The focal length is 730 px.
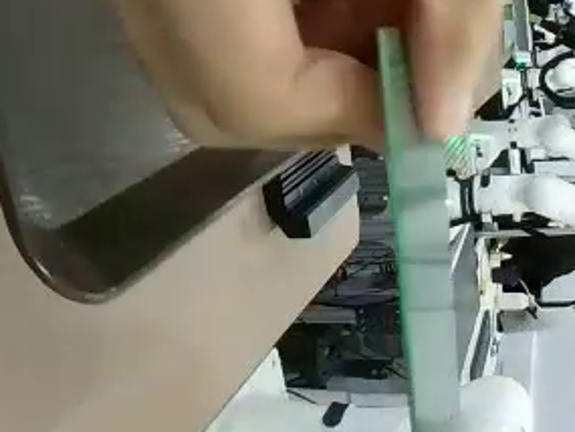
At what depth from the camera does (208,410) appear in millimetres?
670

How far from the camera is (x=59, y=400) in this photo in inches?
19.09

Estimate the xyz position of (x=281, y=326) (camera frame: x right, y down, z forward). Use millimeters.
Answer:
(-8, 125, 828)

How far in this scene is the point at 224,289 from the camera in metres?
0.712

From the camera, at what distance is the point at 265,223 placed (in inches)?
31.54

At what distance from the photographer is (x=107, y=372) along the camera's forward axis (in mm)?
538

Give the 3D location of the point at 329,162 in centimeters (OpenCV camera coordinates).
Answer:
(5.3, -6.8, 92.6)

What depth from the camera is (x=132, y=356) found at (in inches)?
22.45

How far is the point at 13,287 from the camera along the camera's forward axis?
452 mm

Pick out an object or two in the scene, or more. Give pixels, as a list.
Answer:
- held PCB (426,317)

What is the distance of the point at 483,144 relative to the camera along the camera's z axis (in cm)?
262.6
